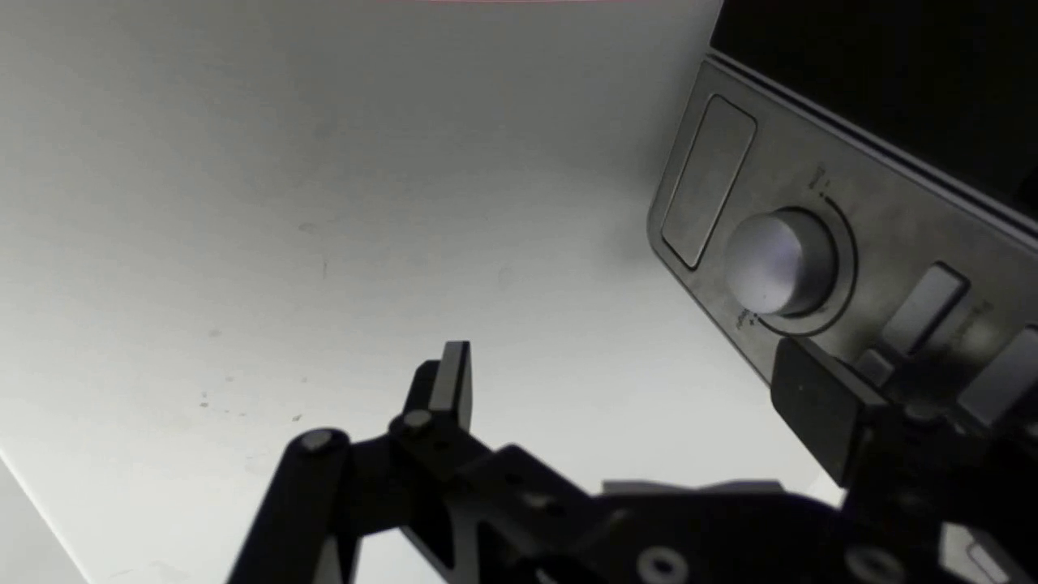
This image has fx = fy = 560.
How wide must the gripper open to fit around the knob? The span of the knob from edge to edge is 3.1 cm.
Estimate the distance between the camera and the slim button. Looking through the camera, the slim button is about 13.1 cm away.
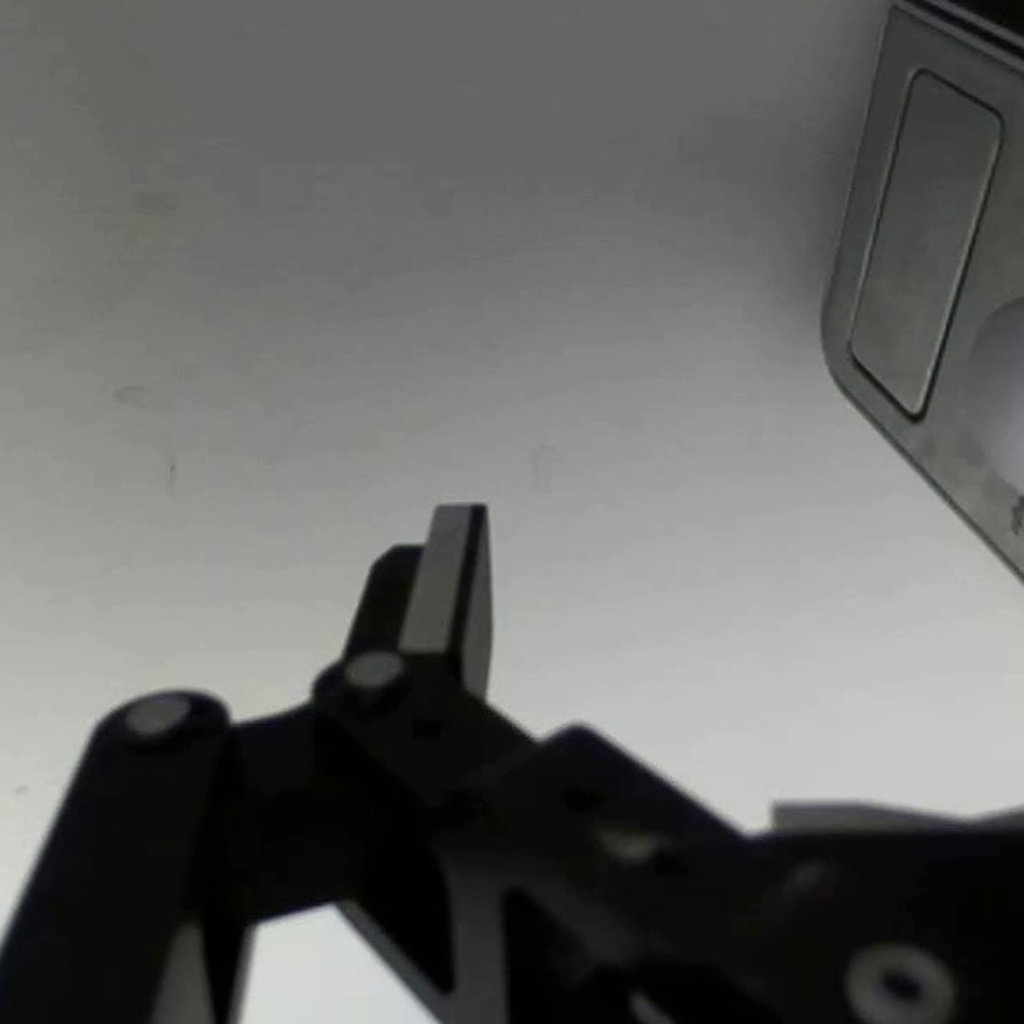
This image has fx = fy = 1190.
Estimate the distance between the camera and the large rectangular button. Looking through the camera, the large rectangular button is about 21.2 cm away.
